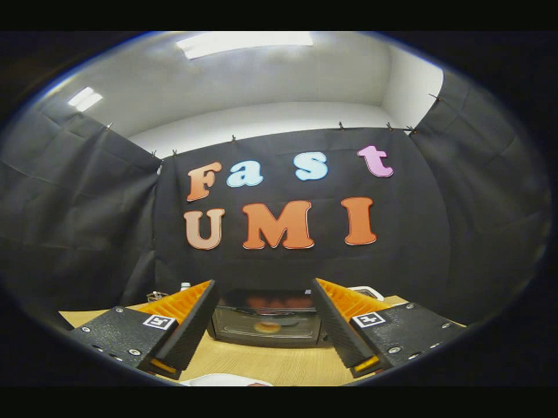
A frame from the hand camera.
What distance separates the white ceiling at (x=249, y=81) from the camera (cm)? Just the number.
164.5
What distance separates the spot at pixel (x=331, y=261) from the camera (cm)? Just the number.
89.0
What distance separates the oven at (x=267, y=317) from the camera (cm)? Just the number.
35.2
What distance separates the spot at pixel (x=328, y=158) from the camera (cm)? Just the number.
107.4
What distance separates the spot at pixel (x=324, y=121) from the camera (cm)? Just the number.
178.2
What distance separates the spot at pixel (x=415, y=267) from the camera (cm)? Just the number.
77.5
